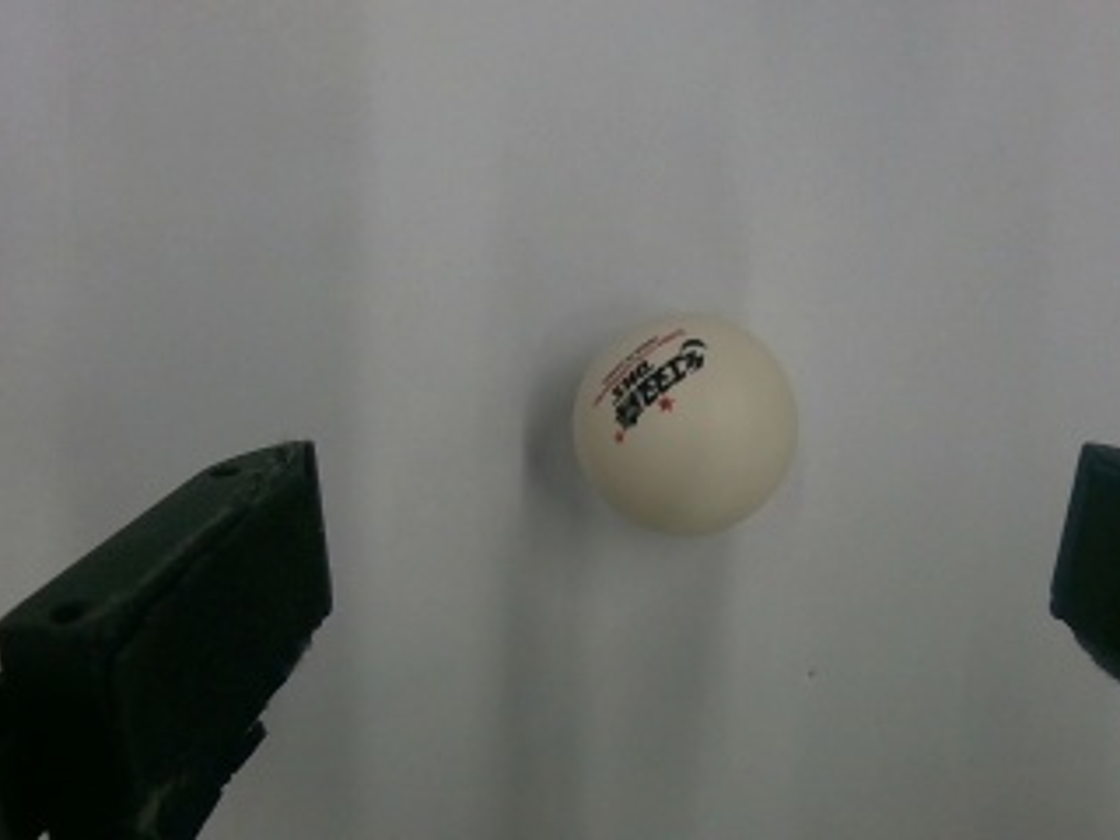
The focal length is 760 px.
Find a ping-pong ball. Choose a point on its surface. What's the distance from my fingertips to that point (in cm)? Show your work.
Where the fingertips would meet: pixel (687, 470), depth ≈ 11.4 cm
Ping-pong ball: pixel (680, 411), depth ≈ 12.2 cm
Ahead = object depth - fingertip depth = 12.2 - 11.4 = 0.8 cm
Right of the fingertips ≈ 0.0 cm
Down from the fingertips ≈ -0.9 cm
Distance = √(ahead² + right² + down²) = √(0.8² + 0.0² + (-0.9)²) = 1.2 cm
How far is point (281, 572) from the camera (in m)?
0.077
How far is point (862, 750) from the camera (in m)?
0.171
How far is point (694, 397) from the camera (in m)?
0.122
